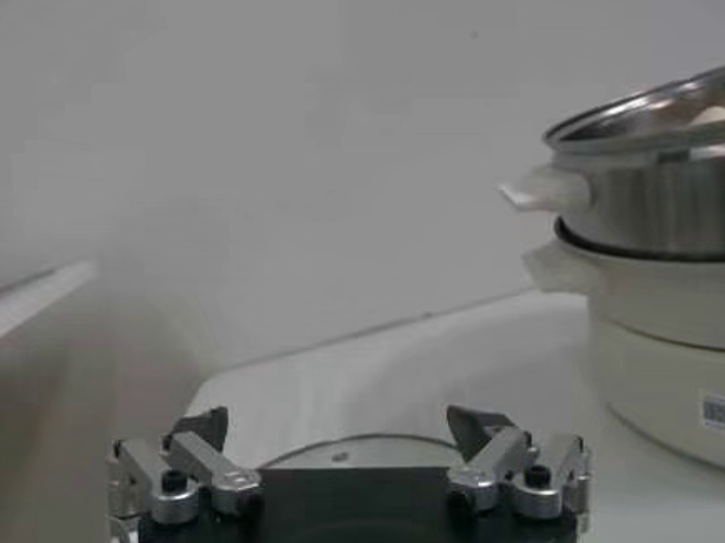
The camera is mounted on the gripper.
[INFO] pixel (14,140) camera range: 66.8cm
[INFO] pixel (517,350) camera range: 58.7cm
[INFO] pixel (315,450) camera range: 50.2cm
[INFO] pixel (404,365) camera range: 62.6cm
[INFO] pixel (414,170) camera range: 68.9cm
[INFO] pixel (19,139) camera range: 66.7cm
